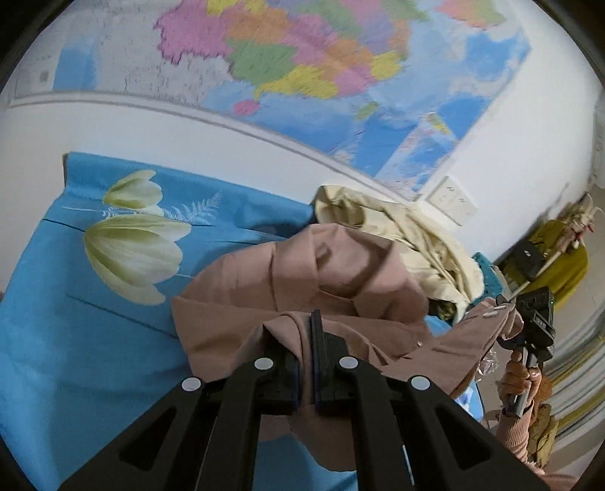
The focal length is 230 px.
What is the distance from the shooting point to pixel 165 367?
6.86 inches

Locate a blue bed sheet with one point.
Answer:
[76,340]

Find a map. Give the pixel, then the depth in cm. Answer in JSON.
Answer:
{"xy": [303, 57], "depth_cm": 25.1}

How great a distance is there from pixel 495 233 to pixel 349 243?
2.862 ft

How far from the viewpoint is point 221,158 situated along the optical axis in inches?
13.79

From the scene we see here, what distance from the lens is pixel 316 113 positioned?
32.7cm

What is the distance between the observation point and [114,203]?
247 mm

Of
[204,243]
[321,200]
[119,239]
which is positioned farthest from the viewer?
[321,200]

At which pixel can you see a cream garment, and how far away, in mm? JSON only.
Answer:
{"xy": [408, 234], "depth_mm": 389}

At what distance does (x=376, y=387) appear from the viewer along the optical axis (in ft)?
0.206

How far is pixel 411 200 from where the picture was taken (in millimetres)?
511

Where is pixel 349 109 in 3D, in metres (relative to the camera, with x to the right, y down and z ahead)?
(0.078, -0.242, 0.326)

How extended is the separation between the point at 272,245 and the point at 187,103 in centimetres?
26.0

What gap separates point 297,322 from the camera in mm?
106

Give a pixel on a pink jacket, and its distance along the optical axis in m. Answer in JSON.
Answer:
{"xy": [321, 280], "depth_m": 0.312}

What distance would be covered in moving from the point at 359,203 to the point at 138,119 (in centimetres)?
41.0

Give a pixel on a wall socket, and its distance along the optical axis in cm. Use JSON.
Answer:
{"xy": [454, 198], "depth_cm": 53.3}

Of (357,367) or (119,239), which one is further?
(119,239)

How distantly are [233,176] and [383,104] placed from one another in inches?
11.59

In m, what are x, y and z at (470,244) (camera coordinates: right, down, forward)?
(0.668, -0.039, 0.745)

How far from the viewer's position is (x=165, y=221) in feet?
0.916

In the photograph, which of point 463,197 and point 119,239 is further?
point 463,197
